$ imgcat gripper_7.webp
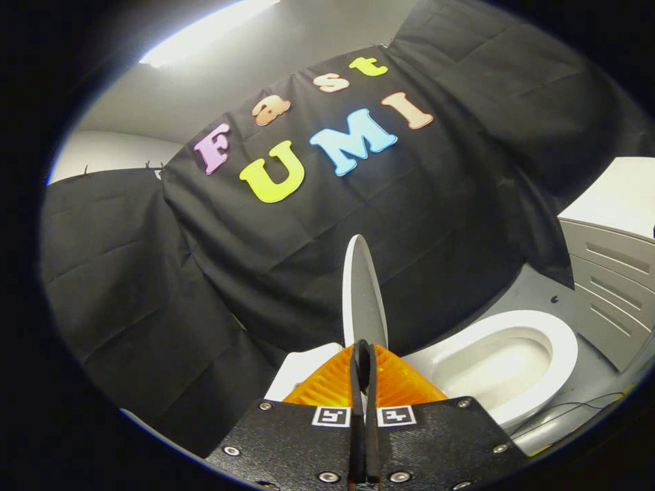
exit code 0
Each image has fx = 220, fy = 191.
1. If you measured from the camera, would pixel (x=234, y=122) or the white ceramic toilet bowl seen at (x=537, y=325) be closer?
white ceramic toilet bowl seen at (x=537, y=325)
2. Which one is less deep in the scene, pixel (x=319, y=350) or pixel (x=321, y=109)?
pixel (x=319, y=350)
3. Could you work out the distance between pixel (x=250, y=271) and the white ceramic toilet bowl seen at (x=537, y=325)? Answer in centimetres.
108.8
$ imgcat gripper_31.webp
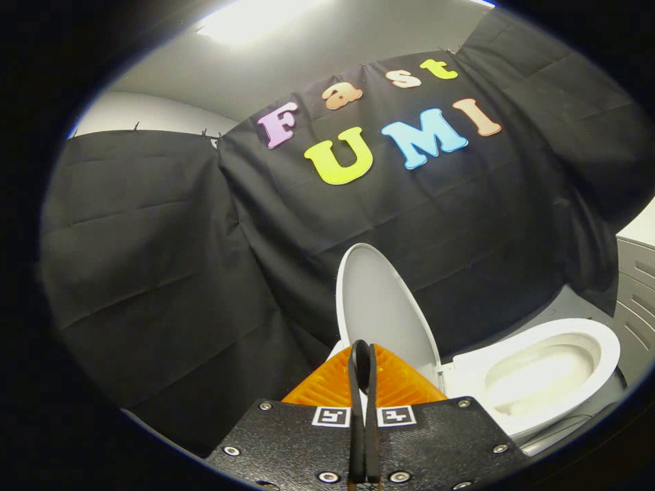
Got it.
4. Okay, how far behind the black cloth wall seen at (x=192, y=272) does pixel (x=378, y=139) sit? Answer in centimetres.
18.0
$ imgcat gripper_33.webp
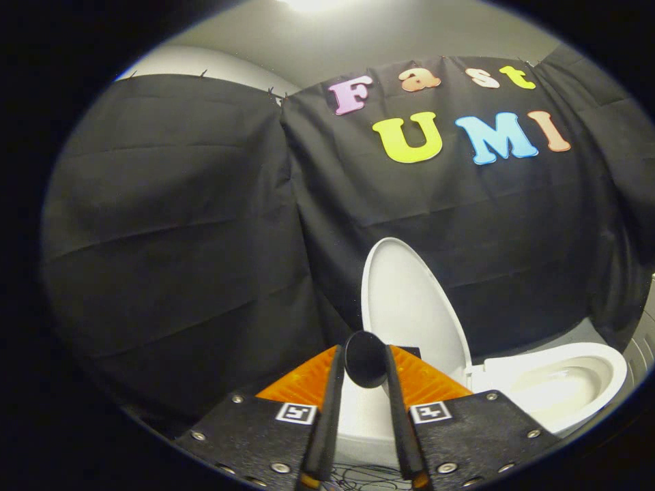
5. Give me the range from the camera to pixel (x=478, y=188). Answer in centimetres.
77.1
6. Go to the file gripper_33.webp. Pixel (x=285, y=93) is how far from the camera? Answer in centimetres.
105.6
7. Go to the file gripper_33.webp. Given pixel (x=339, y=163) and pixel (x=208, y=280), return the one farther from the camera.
pixel (x=339, y=163)
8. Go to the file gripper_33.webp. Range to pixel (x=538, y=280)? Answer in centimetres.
70.1
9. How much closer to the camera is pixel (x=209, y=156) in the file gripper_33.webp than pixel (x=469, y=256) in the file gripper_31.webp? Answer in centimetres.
19.8
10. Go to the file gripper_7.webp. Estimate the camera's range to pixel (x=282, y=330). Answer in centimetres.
103.6
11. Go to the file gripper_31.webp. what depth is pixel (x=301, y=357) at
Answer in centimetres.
94.0
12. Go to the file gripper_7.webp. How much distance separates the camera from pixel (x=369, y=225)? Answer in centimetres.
102.4
